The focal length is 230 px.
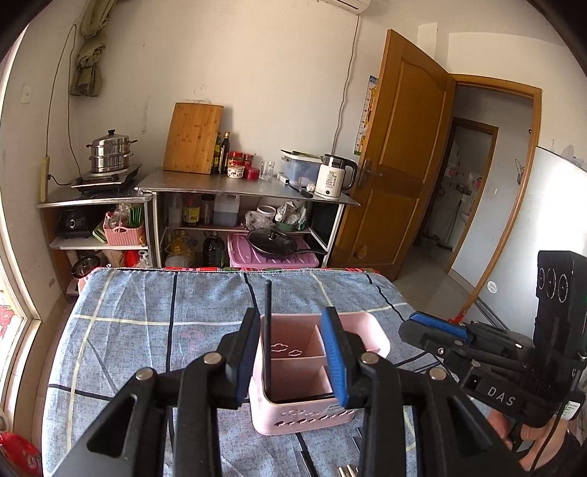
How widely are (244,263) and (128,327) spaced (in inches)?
37.74

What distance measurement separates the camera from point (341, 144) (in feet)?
5.265

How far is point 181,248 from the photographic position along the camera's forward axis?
1.352 m

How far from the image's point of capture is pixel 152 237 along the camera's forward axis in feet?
3.326

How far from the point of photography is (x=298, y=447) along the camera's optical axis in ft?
0.666

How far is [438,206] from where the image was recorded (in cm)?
308.1

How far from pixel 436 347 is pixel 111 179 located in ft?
4.085

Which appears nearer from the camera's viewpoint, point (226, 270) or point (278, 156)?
point (226, 270)

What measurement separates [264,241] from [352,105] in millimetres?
1181

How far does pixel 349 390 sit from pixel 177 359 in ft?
1.053

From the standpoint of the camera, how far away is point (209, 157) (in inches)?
50.25

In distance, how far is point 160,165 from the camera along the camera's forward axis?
1.245 meters

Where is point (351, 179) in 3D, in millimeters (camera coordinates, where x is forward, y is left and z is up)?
(1264, -328, 341)

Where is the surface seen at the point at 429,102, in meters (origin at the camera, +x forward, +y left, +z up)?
(1.247, -0.977, 0.999)

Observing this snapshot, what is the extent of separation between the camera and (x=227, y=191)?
1058 millimetres

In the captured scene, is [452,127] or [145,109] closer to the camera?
[145,109]

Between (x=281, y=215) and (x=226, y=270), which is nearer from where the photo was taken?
(x=226, y=270)

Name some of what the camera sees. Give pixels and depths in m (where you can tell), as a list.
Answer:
- thin black chopstick [267, 334]
- pink plastic divided caddy [319, 376]: 0.228 m
